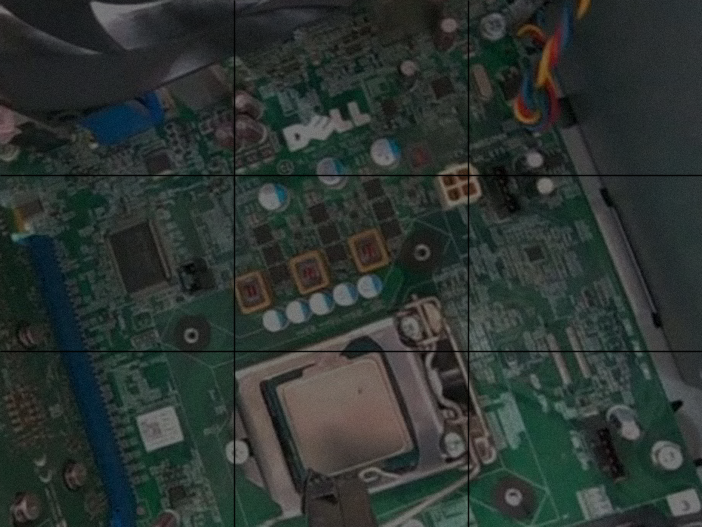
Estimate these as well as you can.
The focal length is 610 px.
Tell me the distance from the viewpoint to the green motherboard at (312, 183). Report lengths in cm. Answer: I'd say 18.8 cm.
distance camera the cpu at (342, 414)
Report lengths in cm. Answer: The camera is 17.9 cm from the cpu at (342, 414).
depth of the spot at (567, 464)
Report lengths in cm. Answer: Maybe 18.2 cm.
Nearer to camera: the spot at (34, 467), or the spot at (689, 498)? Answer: Should be the spot at (34, 467).
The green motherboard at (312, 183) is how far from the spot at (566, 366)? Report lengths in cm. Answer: My estimate is 9.2 cm.
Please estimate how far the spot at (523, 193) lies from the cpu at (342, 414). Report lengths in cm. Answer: The distance is about 8.1 cm.
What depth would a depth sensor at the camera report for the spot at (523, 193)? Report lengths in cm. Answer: It's roughly 17.6 cm from the lens.
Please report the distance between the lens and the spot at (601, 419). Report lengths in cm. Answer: It's roughly 17.3 cm from the lens.
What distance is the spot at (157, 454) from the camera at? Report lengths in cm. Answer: 18.8 cm, roughly.
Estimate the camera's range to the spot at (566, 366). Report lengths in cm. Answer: 18.3 cm from the camera.
